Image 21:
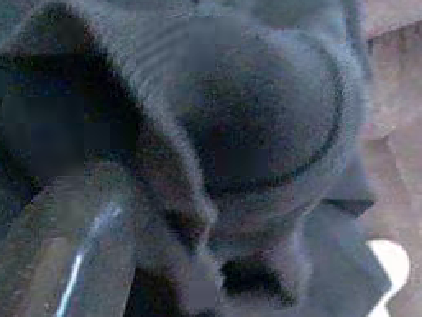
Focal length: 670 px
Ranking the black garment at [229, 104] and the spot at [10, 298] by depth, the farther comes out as the black garment at [229, 104].
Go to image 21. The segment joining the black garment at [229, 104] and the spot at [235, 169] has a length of 10mm.
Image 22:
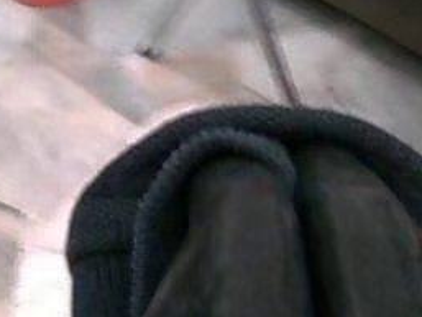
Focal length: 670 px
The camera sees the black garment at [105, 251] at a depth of 101mm.
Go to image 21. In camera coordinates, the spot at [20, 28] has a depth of 92mm.
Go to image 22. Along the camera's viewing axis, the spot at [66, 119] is 1152mm out.
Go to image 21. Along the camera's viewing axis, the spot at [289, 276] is 110mm out.
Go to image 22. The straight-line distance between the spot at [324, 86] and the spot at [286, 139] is 1055mm.
